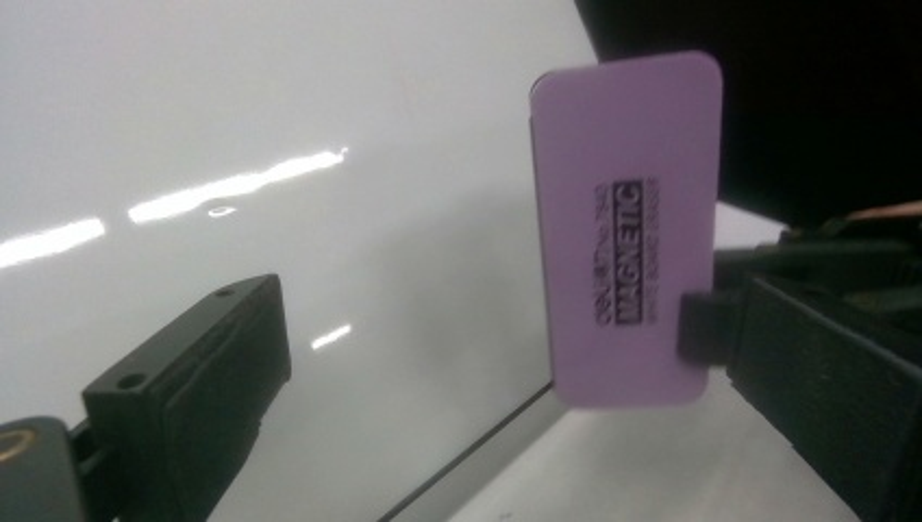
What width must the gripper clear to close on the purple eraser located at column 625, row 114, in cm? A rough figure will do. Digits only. 5
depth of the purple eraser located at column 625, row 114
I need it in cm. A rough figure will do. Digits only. 13
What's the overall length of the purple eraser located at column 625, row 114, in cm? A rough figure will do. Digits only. 10
